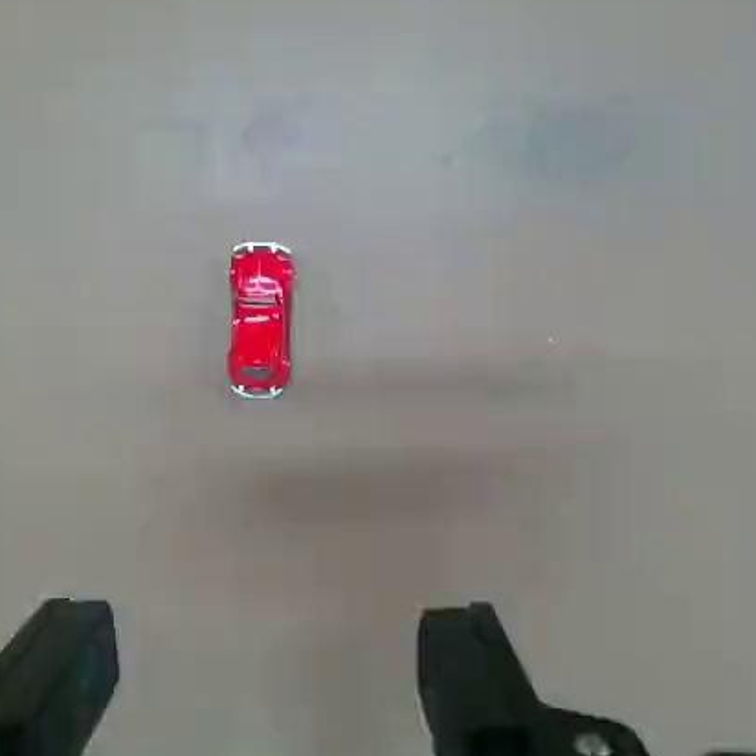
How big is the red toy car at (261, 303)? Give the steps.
True span ~ 11.6 cm
Edges: (259, 397), (263, 243)
Apparent span = sqrt((263 - 259)**2 + (397 - 243)**2) = 154 px
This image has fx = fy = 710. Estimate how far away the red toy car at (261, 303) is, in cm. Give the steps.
Distance from the camera = focal length * true span / apparent span = 710 * 11.6 / 154 = 53.5 cm
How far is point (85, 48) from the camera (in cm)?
50.8
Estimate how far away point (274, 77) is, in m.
0.51
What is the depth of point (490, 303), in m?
0.54
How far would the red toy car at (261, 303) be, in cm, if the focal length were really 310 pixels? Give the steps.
Distance from the camera = focal length * true span / apparent span = 310 * 11.6 / 154 = 23.4 cm
